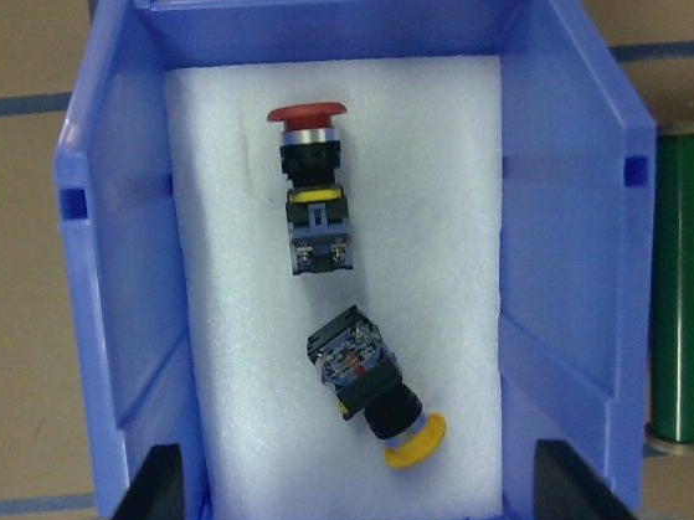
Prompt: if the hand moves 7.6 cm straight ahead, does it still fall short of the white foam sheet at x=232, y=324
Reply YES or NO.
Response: YES.

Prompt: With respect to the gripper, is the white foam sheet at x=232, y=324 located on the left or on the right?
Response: left

